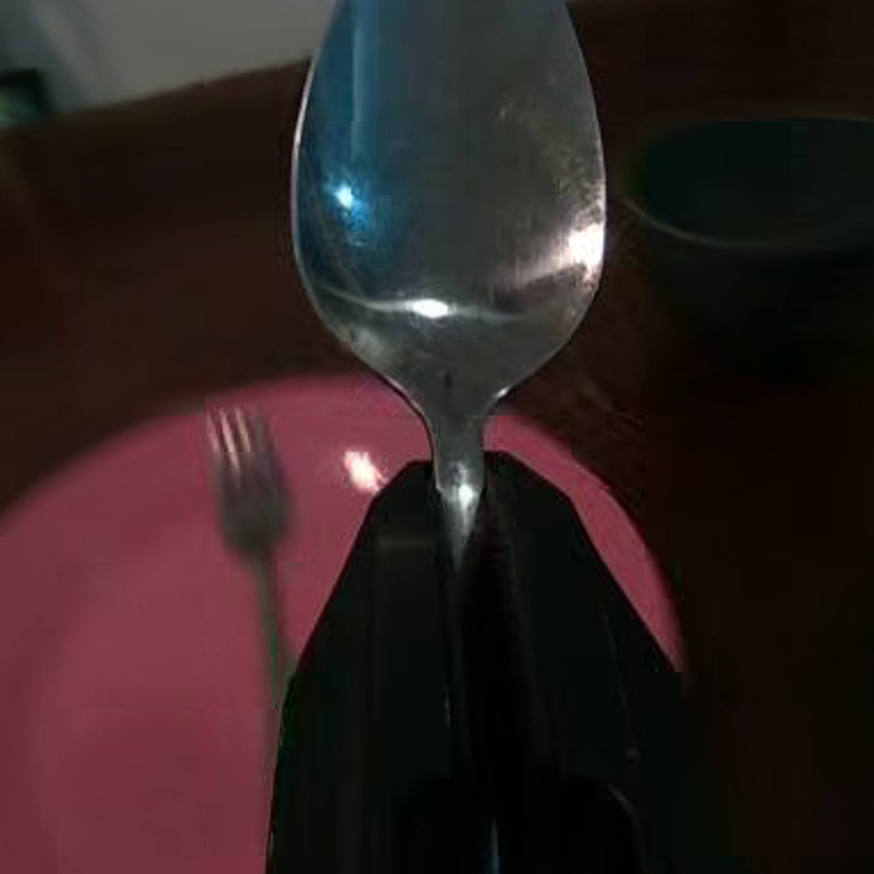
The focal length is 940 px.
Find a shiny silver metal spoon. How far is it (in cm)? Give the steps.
Location: (448, 173)
Endpoints: (292, 232), (604, 232)
Size in the image = 604 − 292 = 312 px
Physical size ≈ 4.2 cm
Distance = focal length × physical size ÷ size in the image = 940 × 4.2 ÷ 312 = 12.7 cm
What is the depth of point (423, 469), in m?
0.100
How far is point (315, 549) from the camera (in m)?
0.261
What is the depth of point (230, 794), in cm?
22.1
